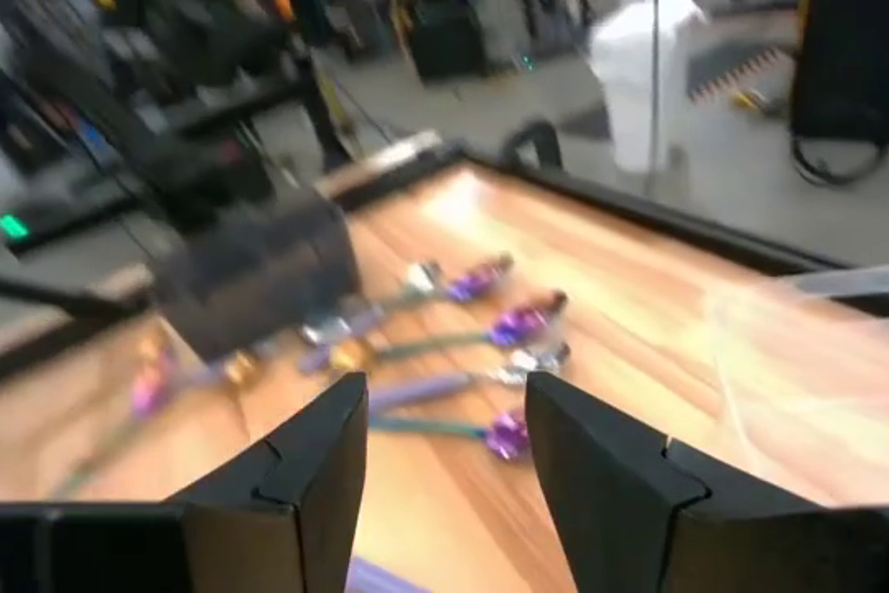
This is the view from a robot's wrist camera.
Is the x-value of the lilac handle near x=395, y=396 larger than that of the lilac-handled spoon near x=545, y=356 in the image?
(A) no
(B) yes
A
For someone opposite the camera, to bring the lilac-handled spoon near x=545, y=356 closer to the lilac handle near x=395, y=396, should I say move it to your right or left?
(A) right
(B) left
A
